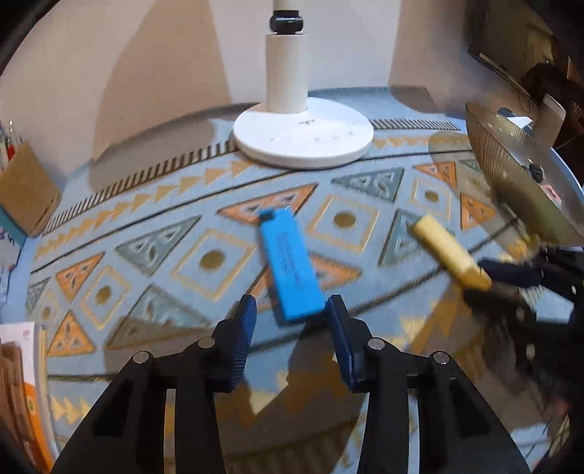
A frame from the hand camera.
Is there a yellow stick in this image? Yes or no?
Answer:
Yes
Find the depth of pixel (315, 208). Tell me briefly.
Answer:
In camera coordinates, pixel (315, 208) has a depth of 170 mm.
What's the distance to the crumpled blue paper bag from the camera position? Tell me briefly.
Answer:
I don't see a crumpled blue paper bag.
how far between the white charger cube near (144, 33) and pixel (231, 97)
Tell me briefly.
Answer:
I don't see a white charger cube.
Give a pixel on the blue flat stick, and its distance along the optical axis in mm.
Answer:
(290, 264), 130 mm
